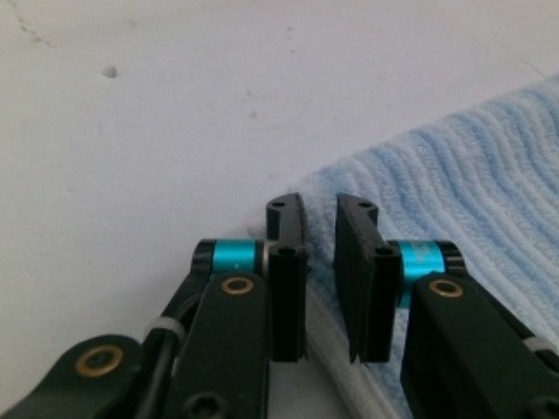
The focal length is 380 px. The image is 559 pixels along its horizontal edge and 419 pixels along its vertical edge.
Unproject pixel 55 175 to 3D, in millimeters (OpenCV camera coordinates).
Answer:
(-71, -11, 120)

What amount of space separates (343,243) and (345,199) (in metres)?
0.013

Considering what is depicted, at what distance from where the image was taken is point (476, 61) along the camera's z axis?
7.42 inches

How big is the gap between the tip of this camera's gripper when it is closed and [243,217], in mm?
23

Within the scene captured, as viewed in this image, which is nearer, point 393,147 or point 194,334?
point 194,334

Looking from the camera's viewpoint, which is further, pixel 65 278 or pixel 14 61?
pixel 14 61

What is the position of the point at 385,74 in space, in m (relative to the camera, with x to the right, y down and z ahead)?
(0.048, -0.062, 0.173)

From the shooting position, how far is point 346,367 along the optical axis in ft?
0.274

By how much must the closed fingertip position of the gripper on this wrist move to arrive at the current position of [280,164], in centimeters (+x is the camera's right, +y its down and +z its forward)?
(-1.0, -2.3, 2.1)

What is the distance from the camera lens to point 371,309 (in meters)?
0.077

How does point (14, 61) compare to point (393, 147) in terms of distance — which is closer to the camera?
point (393, 147)

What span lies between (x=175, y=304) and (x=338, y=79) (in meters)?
0.129

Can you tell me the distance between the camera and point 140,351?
0.191 ft

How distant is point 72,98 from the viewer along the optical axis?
0.456 feet

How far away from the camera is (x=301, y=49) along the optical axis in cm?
17.4

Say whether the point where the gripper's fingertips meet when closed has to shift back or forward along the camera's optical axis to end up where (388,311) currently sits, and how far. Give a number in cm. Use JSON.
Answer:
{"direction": "back", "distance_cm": 3.7}

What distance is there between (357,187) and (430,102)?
0.262ft

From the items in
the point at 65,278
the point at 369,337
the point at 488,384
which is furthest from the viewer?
the point at 65,278

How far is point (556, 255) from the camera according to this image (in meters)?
0.109

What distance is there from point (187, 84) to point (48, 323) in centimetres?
9.9

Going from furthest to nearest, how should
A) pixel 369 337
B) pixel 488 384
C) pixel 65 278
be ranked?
pixel 65 278 → pixel 369 337 → pixel 488 384

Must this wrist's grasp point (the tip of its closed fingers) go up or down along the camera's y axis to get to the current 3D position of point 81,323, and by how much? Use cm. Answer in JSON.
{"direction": "down", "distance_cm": 2.2}

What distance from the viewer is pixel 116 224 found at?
0.114m

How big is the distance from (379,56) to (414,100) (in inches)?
1.22

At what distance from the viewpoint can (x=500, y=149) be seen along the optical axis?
0.130m

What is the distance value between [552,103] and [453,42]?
0.239 feet

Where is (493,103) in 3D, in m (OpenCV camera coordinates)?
(0.078, -0.038, 0.136)
